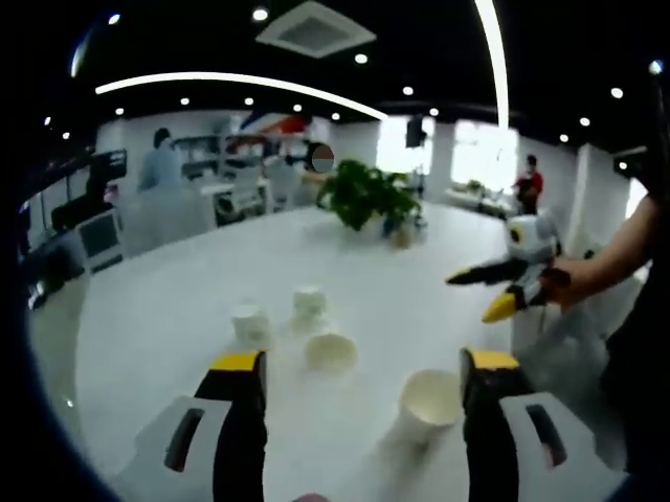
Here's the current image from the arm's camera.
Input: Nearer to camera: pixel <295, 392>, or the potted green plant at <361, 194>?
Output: It looks like pixel <295, 392> is nearer.
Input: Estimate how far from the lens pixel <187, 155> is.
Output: 317.6 cm or so.
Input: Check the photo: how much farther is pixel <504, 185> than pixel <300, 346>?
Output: by 375.6 cm
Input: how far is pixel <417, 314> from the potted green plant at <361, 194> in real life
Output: Somewhere around 42.5 cm.
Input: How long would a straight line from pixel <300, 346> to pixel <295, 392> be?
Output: That's roughly 9.7 cm.
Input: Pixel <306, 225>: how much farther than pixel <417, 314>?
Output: About 54.7 cm.
